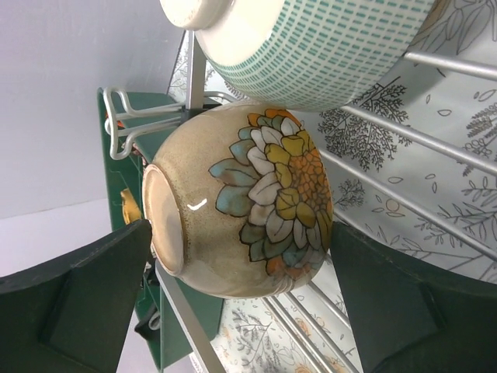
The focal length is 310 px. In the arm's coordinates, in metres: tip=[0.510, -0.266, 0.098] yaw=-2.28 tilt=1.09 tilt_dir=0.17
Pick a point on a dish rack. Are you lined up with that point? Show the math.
Dish rack: at (197, 332)
Spot straight below the gripper: (239, 226)
Offset right in the image ≈ -0.036 m
Offset up in the image ≈ -0.085 m
Image right, in the arm's axes = (cos(yaw), sin(yaw)) = (cos(-2.28), sin(-2.28)) = (-0.651, -0.759)
Image up, in the arm's axes = (-sin(yaw), cos(yaw)) = (0.759, -0.651)
Move = offset right × image right + offset up × image up = -0.036 × (-0.651, -0.759) + (-0.085) × (0.759, -0.651) = (-0.041, 0.083) m
New position = tip + move = (0.510, -0.266) + (-0.041, 0.083) = (0.469, -0.183) m
Distance to move = √((-0.041)² + 0.083²) = 0.093 m
Lined up (within 0.02 m)? 0.093 ≥ 0.02, so no
